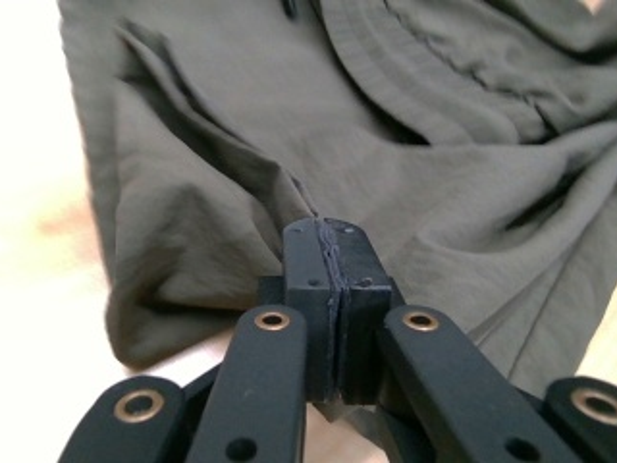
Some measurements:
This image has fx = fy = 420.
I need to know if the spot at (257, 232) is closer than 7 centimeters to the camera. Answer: Nope.
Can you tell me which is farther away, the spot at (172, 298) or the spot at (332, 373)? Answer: The spot at (172, 298).
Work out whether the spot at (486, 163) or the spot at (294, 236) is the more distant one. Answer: The spot at (486, 163).
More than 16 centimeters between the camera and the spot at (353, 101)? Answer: Yep.
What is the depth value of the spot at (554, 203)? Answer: 20.5 centimeters.
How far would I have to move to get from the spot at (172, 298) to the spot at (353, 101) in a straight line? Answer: 13.5 centimeters.
